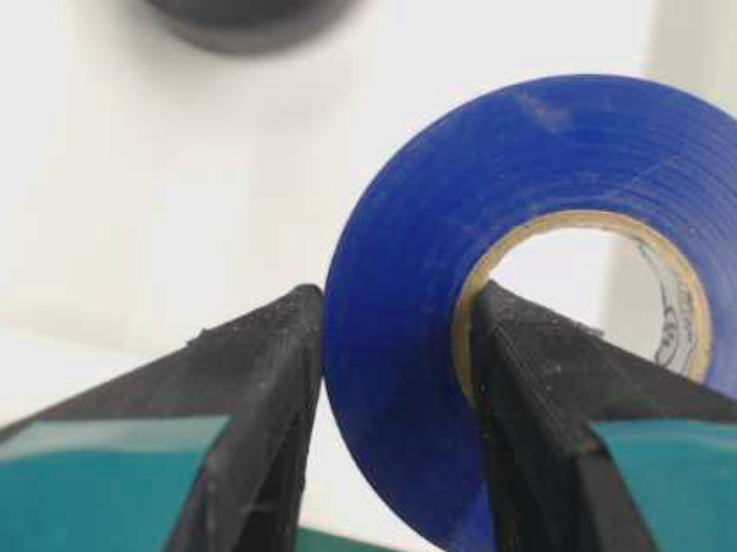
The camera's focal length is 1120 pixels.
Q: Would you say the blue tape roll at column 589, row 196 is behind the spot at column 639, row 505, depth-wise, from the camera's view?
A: yep
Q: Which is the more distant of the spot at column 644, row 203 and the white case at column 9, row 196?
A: It would be the white case at column 9, row 196.
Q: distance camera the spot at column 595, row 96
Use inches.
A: Somewhere near 5.7 in.
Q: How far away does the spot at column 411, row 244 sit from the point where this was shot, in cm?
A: Somewhere near 14.8 cm.
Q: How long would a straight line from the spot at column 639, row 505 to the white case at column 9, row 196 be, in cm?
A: Around 23.3 cm, point to point.
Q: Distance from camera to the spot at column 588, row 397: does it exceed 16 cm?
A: nope
